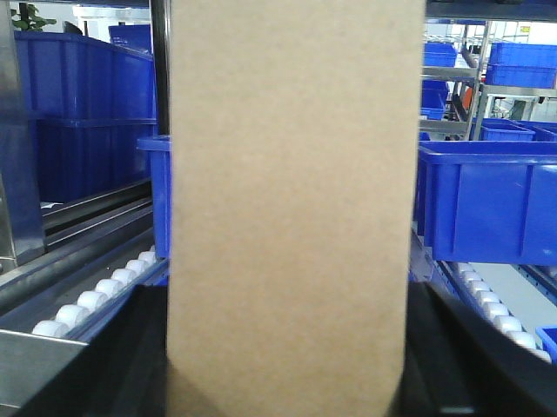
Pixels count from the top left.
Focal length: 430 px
Question: How far does pixel (336,226) lie from the point of view of this shot, in cm? Just the number.
Answer: 8.1

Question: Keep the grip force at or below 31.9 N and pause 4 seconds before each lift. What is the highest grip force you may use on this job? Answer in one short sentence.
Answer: The highest grip force I may use is 31.9 N.

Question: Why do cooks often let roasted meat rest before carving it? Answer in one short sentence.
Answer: Resting helps the meat keep more of its juices when it is cut.

Question: Pixel (70,354) vs pixel (231,24): how much deeper into the scene is the first, in cm? Just the number.
Answer: 28.2

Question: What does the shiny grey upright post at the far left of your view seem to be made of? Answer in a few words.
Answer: Bare metal, possibly steel or aluminium

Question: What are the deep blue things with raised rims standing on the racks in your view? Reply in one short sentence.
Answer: They are blue plastic storage bins.

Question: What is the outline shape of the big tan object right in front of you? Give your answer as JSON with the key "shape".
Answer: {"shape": "rectangle"}

Question: distance camera the cardboard box @ (288,174)
Measure in cm. Just the number.
Answer: 7.8

